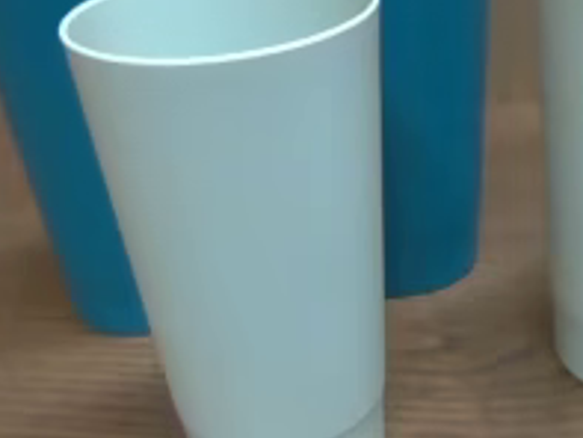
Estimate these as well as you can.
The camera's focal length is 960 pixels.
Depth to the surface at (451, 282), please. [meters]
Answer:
Approximately 0.437 meters
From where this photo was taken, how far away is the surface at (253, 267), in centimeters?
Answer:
Approximately 27.3 centimeters
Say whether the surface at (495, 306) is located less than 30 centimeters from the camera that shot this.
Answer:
No
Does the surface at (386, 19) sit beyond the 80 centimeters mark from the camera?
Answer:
No
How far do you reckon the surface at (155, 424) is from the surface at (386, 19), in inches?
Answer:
Approximately 7.1 inches
